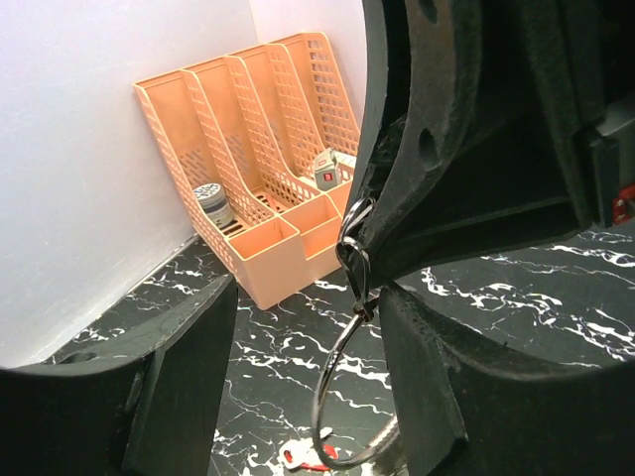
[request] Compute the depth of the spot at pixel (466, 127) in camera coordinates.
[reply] 7.5 centimetres
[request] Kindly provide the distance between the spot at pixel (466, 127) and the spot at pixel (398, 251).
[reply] 6.3 centimetres
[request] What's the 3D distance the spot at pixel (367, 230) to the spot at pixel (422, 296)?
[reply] 39.3 centimetres
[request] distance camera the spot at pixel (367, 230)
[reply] 12.5 centimetres
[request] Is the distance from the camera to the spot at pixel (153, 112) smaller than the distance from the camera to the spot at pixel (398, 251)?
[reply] no
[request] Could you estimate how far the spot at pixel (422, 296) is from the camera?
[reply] 49.1 centimetres
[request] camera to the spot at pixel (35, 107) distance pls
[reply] 51.0 centimetres
